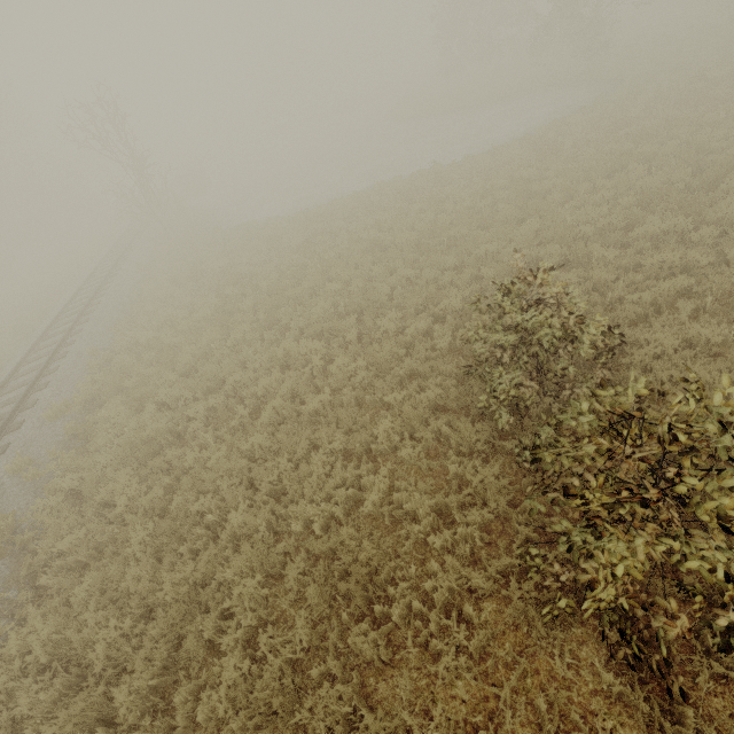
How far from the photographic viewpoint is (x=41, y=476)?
345 inches

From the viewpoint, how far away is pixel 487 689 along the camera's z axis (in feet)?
13.2

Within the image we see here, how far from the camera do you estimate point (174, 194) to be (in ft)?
83.5

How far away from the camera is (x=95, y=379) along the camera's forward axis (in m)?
11.5

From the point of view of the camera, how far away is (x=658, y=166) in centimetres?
1098

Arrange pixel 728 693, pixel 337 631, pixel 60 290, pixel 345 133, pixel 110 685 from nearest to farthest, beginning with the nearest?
pixel 728 693 < pixel 337 631 < pixel 110 685 < pixel 60 290 < pixel 345 133

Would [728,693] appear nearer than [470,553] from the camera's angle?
Yes

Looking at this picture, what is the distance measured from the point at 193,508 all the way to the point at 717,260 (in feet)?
37.9

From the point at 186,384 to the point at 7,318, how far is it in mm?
20291

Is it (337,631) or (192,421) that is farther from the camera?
(192,421)

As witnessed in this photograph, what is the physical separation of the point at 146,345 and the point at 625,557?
14042 millimetres

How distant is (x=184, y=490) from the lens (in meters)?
7.29

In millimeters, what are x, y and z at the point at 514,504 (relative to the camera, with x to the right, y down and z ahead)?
(2180, 2028, 5430)

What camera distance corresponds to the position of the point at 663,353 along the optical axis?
631cm

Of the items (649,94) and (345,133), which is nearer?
(649,94)

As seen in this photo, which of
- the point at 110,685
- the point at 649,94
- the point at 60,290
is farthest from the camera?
the point at 60,290

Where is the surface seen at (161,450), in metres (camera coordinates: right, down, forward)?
(-4.93, 1.99, 8.80)

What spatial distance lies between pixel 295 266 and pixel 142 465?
8744 mm

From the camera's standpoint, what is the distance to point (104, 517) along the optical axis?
25.3ft

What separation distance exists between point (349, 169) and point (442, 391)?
24.8 metres
